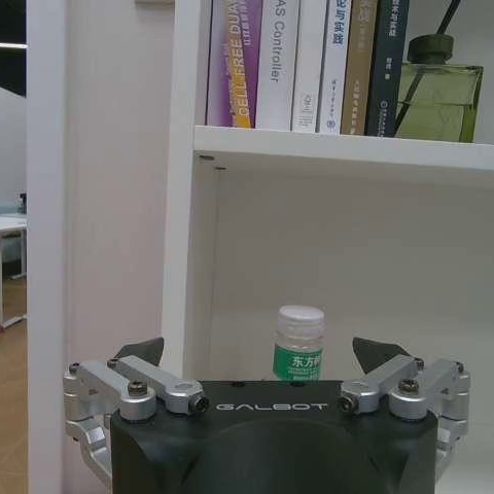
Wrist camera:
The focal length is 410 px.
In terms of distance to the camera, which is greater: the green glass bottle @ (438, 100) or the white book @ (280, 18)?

green glass bottle

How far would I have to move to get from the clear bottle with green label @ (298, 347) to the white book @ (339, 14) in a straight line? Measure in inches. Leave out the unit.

10.7

